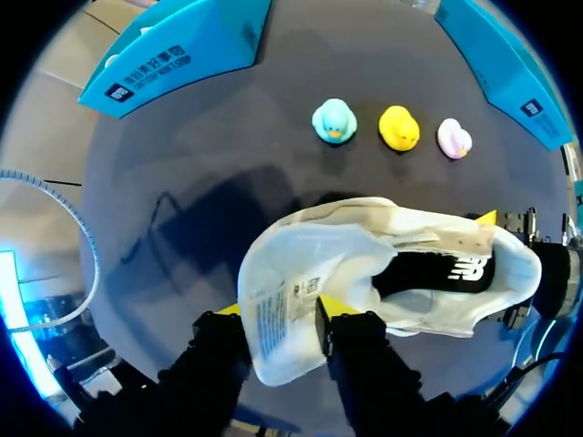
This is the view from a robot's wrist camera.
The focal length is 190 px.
(1) Depth estimate for the teal duck at (334, 121), please. [centimetres]
Solution: 15.6
(2) Depth estimate for the point at (431, 156), please. [centimetres]
Solution: 17.3
(3) Depth estimate for the point at (229, 87), please. [centimetres]
Solution: 21.5
(4) Depth estimate for the point at (169, 186), please. [centimetres]
Solution: 23.1
(5) Depth estimate for the point at (183, 196), please. [centimetres]
Solution: 22.6
(6) Depth estimate for the point at (308, 68), please. [centimetres]
Solution: 19.6
(7) How distant is the point at (183, 196) from the teal duck at (334, 121) (centimetres)?
Solution: 20.3
(8) What is the depth value of the point at (335, 93) (centimetres)?
Solution: 19.2
